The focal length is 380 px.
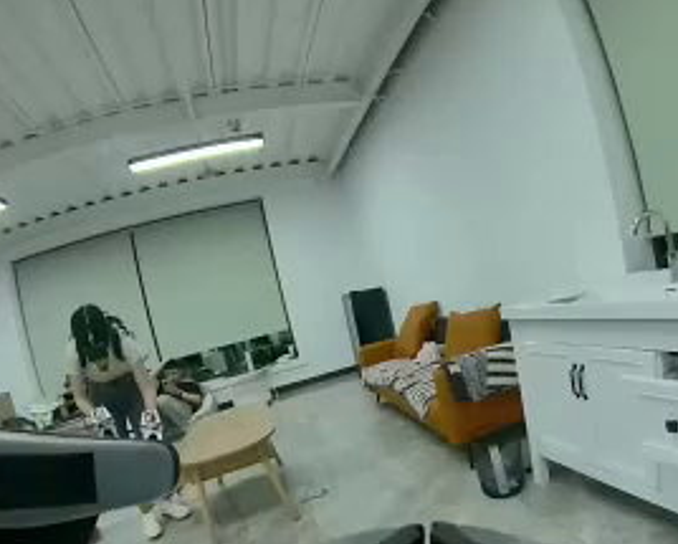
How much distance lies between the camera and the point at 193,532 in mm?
1783

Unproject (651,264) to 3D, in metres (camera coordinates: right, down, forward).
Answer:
(1.330, -0.084, 1.316)

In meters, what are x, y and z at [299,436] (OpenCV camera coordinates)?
(-0.363, 1.345, 3.015)

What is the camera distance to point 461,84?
7.406ft

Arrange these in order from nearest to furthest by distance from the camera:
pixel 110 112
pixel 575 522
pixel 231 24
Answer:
pixel 575 522 < pixel 231 24 < pixel 110 112

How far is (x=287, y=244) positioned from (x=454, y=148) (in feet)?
10.26

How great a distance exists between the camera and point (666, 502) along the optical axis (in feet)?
2.34

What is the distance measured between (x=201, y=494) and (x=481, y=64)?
8.848 feet

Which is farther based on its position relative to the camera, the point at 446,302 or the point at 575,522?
the point at 446,302

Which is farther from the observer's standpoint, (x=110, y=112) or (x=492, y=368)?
(x=110, y=112)

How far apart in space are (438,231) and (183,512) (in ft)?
8.48

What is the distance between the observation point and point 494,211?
2.14 m

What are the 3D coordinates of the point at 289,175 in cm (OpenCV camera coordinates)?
(-68.5, -130.9, 533.9)

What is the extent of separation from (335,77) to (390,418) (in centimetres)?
306.4

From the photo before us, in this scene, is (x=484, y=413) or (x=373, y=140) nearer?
(x=484, y=413)

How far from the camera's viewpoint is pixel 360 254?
201.03 inches

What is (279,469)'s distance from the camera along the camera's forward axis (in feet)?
7.91

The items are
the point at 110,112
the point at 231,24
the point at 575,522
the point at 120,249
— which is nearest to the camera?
the point at 575,522

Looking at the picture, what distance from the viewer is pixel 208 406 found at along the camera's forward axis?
14.048ft

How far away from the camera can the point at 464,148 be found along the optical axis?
2355 millimetres

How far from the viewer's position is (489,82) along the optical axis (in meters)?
1.99

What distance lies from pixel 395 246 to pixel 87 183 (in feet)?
12.06

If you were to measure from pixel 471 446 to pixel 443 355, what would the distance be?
0.98 m
